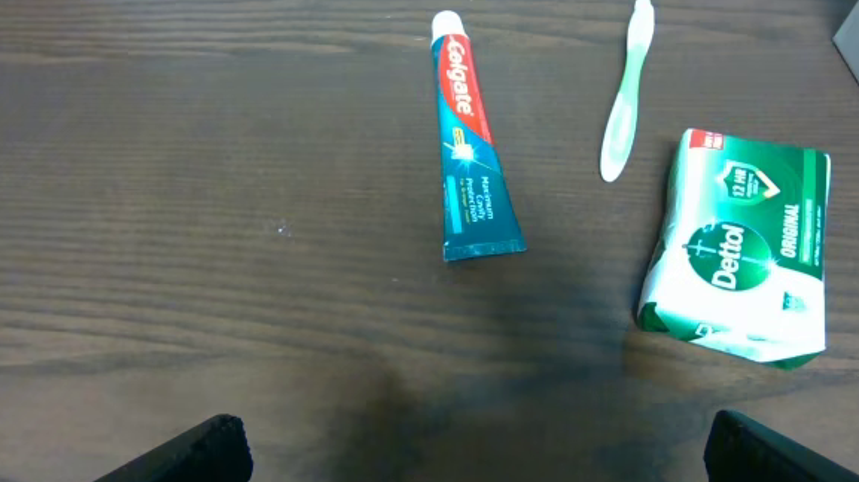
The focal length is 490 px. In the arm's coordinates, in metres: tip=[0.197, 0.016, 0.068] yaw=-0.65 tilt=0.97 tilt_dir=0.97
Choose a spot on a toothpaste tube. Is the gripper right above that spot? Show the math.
Toothpaste tube: at (483, 231)
Where the gripper would land: (477, 480)
Error right in the picture: about 0.004 m
Error up in the picture: about 0.094 m
Picture right, in the arm's axes = (cos(yaw), sin(yaw)) = (cos(-0.65), sin(-0.65)) = (0.796, -0.605)
Picture up, in the arm's axes = (-sin(yaw), cos(yaw)) = (0.605, 0.796)
Move = error right * picture right + error up * picture up = 0.004 * (0.796, -0.605) + 0.094 * (0.605, 0.796) = (0.060, 0.072) m
Target = tip + move = (0.197, 0.016) + (0.060, 0.072) = (0.257, 0.088) m
Length of the move = sqrt(0.060^2 + 0.072^2) = 0.094 m
Lined up (within 0.02 m)? 0.094 >= 0.02, so no
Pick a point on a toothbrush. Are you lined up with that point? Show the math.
Toothbrush: at (621, 124)
Where the gripper would land: (477, 480)
Error right in the picture: about 0.069 m
Error up in the picture: about 0.153 m
Picture right, in the arm's axes = (cos(yaw), sin(yaw)) = (cos(-0.65), sin(-0.65)) = (0.796, -0.605)
Picture up, in the arm's axes = (-sin(yaw), cos(yaw)) = (0.605, 0.796)
Move = error right * picture right + error up * picture up = 0.069 * (0.796, -0.605) + 0.153 * (0.605, 0.796) = (0.147, 0.080) m
Target = tip + move = (0.197, 0.016) + (0.147, 0.080) = (0.344, 0.096) m
Length of the move = sqrt(0.147^2 + 0.080^2) = 0.167 m
Lined up (within 0.02 m)? 0.167 >= 0.02, so no
